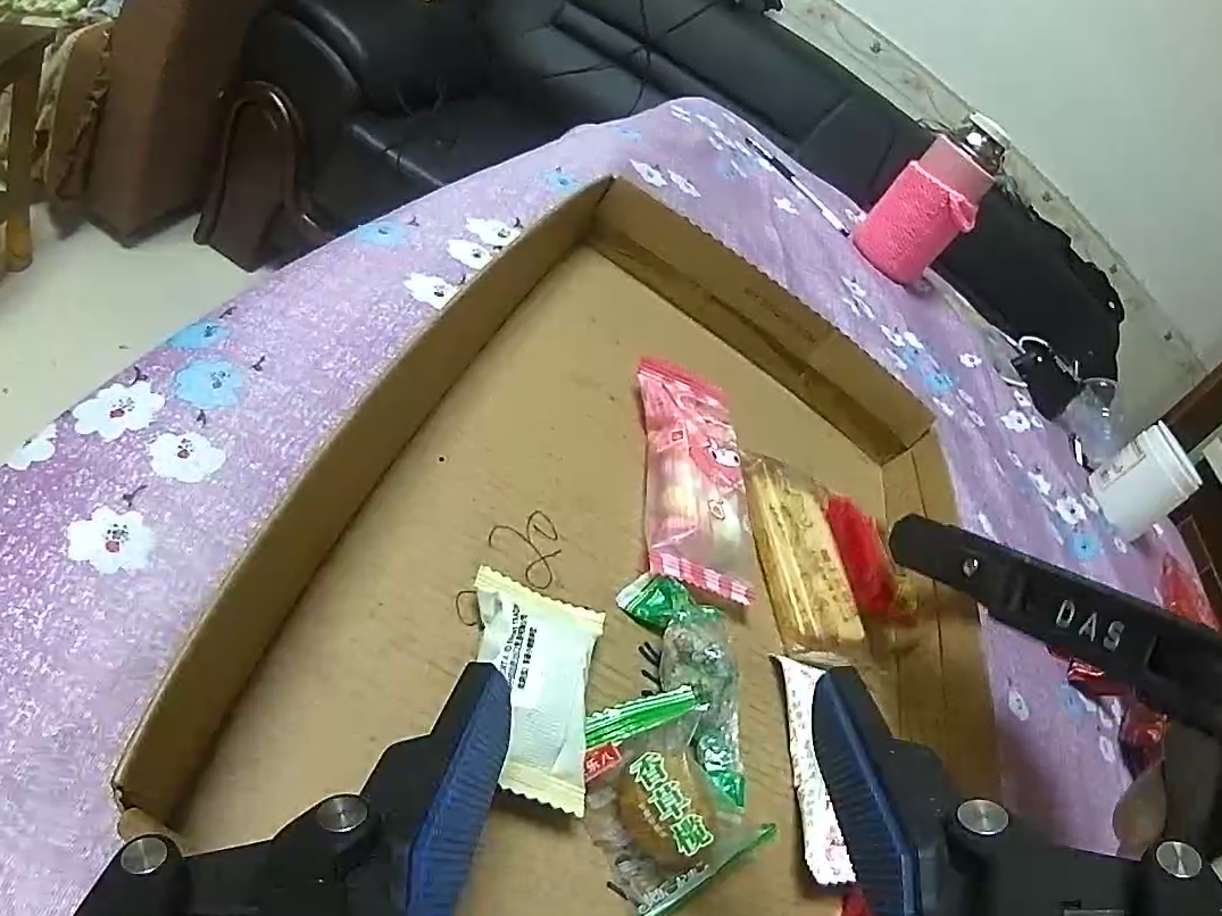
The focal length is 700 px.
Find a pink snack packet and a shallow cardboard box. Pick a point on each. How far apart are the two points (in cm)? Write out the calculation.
Pink snack packet: at (698, 539), depth ≈ 20.4 cm
Shallow cardboard box: at (501, 432), depth ≈ 20.5 cm
Difference across the image ≈ 6.7 cm
Depth difference = 20.5 - 20.4 = 0.1 cm
Total distance = √(difference across the image² + depth difference²) = √(6.7² + 0.1²) = 6.7 cm
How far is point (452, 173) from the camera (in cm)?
100.8
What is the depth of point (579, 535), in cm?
19.8
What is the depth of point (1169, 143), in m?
1.305
